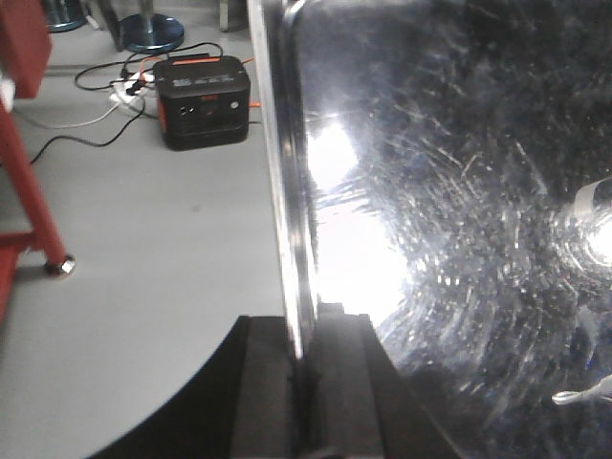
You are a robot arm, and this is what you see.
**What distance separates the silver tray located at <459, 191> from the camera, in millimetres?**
183mm

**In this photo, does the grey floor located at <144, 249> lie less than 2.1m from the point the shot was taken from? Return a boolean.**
True

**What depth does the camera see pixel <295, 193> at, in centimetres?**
14.5cm

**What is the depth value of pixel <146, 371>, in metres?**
1.222m

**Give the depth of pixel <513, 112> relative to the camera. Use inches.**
7.6in

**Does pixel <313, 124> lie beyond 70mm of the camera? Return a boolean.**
True

